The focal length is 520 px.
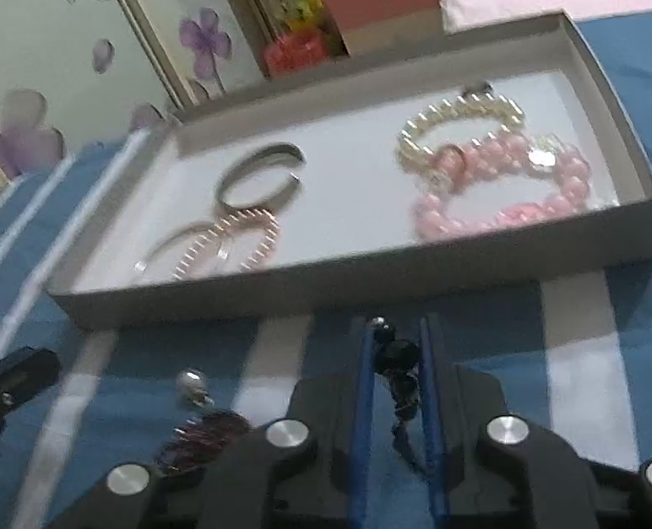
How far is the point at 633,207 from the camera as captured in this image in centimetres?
16.0

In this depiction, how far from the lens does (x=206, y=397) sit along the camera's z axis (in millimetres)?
226

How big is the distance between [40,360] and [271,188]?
0.178m

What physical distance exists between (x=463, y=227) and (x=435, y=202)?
25mm

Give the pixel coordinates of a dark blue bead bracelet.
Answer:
(398,360)

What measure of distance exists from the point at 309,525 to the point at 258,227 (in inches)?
9.60

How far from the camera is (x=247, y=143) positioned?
0.388 metres

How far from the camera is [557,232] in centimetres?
17.5

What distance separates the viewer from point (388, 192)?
27.6cm

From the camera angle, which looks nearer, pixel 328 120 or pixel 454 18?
pixel 328 120

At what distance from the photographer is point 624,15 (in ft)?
1.041

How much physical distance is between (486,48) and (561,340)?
22.8 cm

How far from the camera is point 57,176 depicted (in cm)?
54.8

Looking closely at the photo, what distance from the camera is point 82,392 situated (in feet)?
0.863

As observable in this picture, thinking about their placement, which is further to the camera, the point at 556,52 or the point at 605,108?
the point at 556,52

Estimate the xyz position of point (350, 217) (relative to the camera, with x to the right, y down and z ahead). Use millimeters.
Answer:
(13, -25, 274)

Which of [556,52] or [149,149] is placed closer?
[556,52]

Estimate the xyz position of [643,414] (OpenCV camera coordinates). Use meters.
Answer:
(0.102, 0.053, 0.142)
